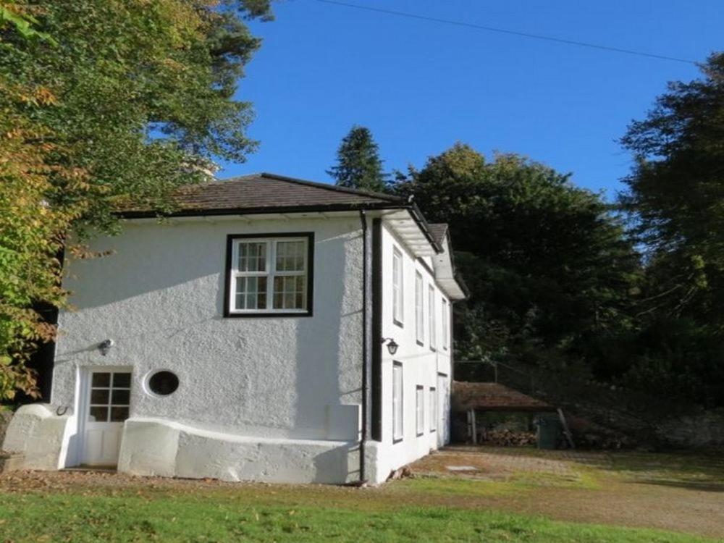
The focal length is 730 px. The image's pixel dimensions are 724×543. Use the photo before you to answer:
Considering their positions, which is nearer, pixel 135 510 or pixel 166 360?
pixel 135 510

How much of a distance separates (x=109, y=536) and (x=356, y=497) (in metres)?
4.30

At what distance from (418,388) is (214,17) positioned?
54.0 ft

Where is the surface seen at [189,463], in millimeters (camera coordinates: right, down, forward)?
(-3101, 3452, 13094)

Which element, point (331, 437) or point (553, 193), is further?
point (553, 193)

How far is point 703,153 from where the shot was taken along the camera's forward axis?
929 inches

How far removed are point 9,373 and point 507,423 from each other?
55.5 feet

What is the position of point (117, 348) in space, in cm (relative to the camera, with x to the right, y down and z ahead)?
(-466, 147, 1391)

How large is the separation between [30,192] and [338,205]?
5.07 m

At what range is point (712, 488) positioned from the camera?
13758mm

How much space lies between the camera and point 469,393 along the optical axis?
82.1 ft

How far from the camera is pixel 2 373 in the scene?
1122cm

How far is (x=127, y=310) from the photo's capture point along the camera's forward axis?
46.0ft

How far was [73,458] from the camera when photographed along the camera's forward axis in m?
13.6

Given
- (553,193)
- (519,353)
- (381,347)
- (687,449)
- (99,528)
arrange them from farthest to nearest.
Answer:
(553,193) > (519,353) > (687,449) > (381,347) > (99,528)

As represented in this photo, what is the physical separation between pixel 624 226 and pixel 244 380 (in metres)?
26.4

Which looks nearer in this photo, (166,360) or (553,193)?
(166,360)

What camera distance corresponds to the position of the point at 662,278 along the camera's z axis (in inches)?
1288

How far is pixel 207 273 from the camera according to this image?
45.2 ft

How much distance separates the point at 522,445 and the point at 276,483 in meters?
12.6

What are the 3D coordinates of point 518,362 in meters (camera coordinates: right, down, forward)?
(6.41, 3.71, 29.80)

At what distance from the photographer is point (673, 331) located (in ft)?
96.4

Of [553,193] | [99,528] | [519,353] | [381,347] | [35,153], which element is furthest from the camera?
[553,193]
